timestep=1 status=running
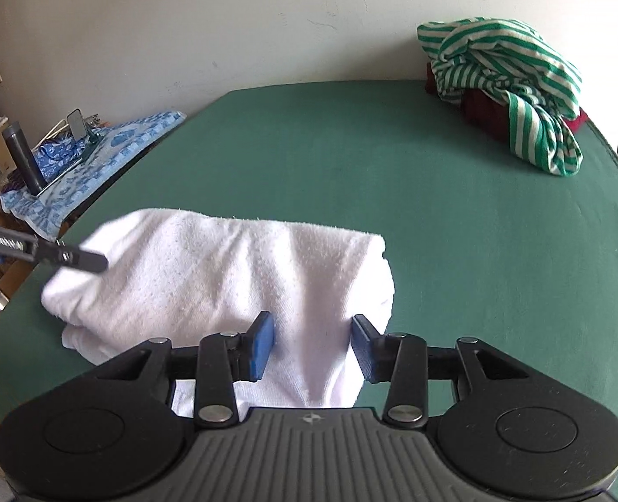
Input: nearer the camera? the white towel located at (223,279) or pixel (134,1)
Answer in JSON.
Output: {"result": "white towel located at (223,279)"}
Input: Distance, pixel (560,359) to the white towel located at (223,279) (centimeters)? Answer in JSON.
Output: {"result_cm": 22.2}
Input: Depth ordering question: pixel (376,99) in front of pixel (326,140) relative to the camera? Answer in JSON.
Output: {"result": false}
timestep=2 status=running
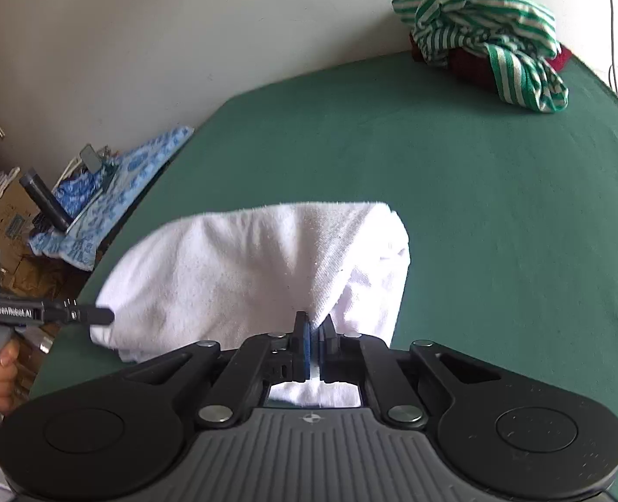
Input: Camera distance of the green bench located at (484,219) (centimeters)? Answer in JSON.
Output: {"result_cm": 23.4}
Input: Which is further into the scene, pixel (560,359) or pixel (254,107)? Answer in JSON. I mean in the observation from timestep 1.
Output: {"result": "pixel (254,107)"}
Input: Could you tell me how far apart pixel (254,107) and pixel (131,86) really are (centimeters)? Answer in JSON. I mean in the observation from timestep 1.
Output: {"result_cm": 52.3}
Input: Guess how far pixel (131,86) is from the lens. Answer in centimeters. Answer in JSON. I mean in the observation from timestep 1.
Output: {"result_cm": 77.4}
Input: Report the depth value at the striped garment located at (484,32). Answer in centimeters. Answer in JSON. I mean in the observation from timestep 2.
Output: {"result_cm": 31.9}
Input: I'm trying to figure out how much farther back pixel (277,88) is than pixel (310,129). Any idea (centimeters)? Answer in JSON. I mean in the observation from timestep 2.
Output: {"result_cm": 19.5}
